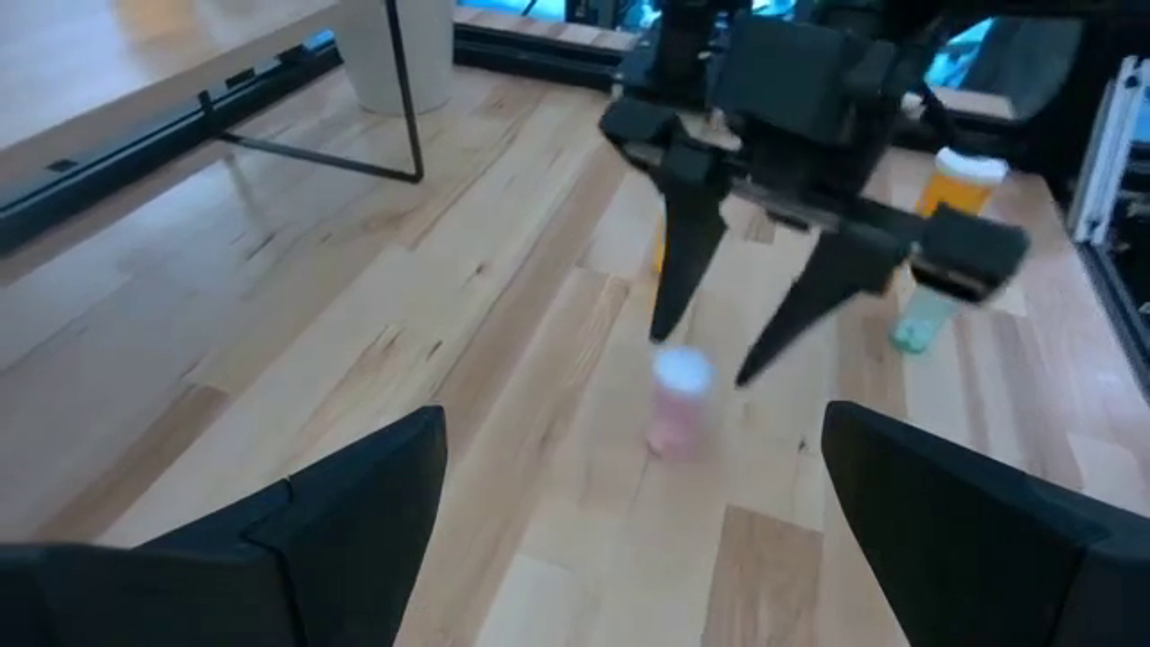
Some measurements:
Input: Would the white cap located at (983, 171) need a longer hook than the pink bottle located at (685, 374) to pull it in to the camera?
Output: Yes.
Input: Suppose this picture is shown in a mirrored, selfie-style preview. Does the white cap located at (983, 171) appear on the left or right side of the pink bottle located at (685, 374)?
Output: Left.
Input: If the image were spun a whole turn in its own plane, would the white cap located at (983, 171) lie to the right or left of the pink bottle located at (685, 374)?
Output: Right.
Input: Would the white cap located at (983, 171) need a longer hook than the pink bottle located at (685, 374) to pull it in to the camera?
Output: Yes.
